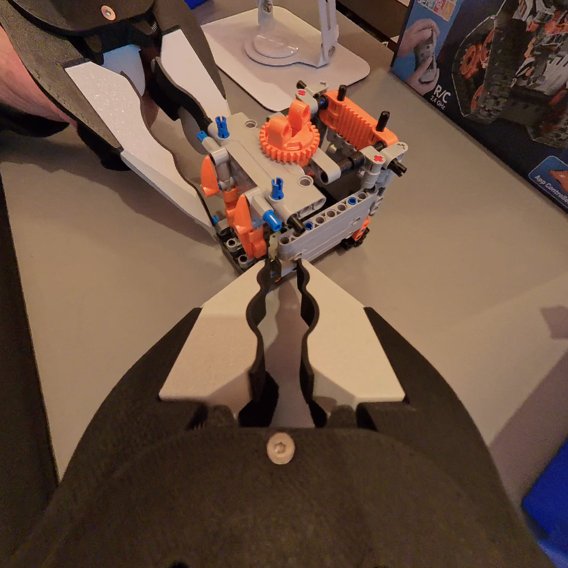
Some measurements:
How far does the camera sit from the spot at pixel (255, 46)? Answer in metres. 0.315 metres.
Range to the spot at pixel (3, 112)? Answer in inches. 7.6 inches.
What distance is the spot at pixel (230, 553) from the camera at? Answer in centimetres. 3.7 centimetres.
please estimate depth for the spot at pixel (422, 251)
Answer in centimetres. 21.2 centimetres.
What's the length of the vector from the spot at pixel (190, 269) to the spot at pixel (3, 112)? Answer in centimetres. 19.7 centimetres.
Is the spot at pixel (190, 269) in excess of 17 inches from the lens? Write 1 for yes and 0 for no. 0
